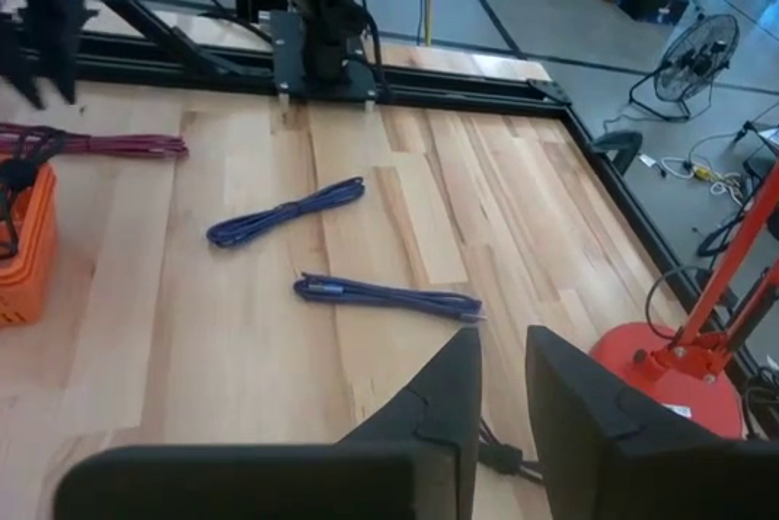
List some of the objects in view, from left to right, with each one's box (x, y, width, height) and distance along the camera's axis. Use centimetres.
dark red cable bundle: [0, 122, 188, 37], 47.0 cm
orange plastic basket: [0, 165, 57, 161], 29.8 cm
dark blue cable bundle: [207, 178, 158, 70], 43.0 cm
dark blue cable bundle: [293, 274, 190, 48], 41.1 cm
black cable bundle: [478, 419, 65, 66], 35.4 cm
black fan: [629, 15, 111, 107], 289.8 cm
black cable bundle: [696, 182, 67, 89], 218.1 cm

